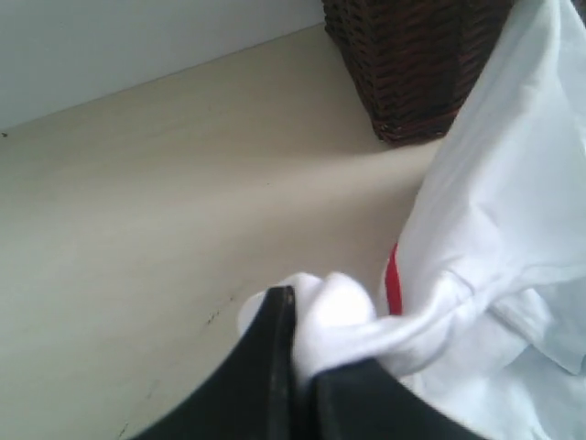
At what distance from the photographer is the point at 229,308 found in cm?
41.9

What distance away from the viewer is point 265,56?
604 millimetres

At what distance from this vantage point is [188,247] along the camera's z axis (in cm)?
46.4

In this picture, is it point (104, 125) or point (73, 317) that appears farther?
point (104, 125)

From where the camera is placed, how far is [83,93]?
60.6 cm

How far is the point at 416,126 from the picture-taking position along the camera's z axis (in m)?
0.454

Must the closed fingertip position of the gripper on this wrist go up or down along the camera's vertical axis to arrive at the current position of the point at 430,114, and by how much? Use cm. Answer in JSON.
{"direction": "up", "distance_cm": 11.6}

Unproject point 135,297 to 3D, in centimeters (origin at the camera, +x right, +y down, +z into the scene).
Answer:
(-15.2, 9.5, 44.4)

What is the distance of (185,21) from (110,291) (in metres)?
0.334

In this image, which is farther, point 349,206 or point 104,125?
point 104,125

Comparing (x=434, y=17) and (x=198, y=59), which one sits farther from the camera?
(x=198, y=59)

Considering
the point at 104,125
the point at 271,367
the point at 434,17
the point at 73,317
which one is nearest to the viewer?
the point at 271,367

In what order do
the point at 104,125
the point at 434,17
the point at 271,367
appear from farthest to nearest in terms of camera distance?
the point at 104,125
the point at 434,17
the point at 271,367

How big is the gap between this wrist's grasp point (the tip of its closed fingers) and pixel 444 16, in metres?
0.310

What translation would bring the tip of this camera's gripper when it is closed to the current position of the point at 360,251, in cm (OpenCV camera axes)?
(6.3, 1.7, 30.6)

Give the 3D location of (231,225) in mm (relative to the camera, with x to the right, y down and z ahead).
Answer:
(-63, 26, 469)

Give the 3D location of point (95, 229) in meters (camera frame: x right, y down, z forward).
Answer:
(-0.215, 0.033, 0.499)

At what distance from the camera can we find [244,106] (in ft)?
1.838

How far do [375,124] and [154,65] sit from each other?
314 mm

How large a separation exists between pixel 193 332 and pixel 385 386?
14.49 inches

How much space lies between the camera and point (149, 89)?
24.08 inches

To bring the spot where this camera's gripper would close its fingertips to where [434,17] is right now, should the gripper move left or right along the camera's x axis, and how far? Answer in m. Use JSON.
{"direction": "right", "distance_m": 0.108}

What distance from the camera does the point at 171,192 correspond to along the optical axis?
1.666 feet

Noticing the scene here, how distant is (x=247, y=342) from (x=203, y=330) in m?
0.344

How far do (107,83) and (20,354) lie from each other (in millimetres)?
346

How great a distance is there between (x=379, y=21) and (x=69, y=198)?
15.68 inches

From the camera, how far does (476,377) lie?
31.6 cm
